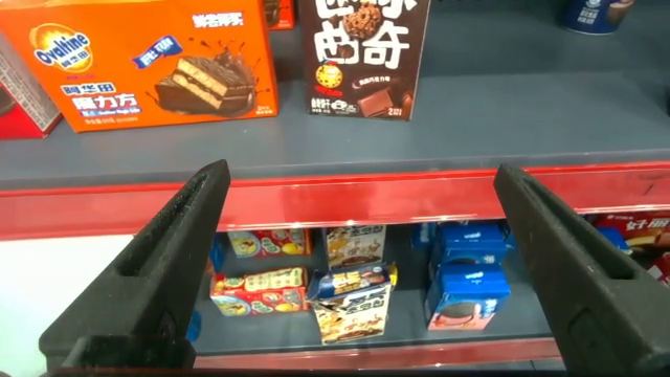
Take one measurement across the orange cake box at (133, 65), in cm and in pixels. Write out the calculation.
Physical size: about 17.5 cm
Edges: (27, 65), (272, 65)
Size in pixels = 272 - 27 = 245 px
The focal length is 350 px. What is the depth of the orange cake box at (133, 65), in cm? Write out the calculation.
Depth = focal length * physical size / size in pixels = 350 * 17.5 / 245 = 25.0 cm
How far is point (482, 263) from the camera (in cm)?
53.6
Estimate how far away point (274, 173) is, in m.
0.262
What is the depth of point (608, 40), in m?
0.401
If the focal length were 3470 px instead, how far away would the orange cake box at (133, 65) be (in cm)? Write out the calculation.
Depth = focal length * physical size / size in pixels = 3470 * 17.5 / 245 = 247.9 cm
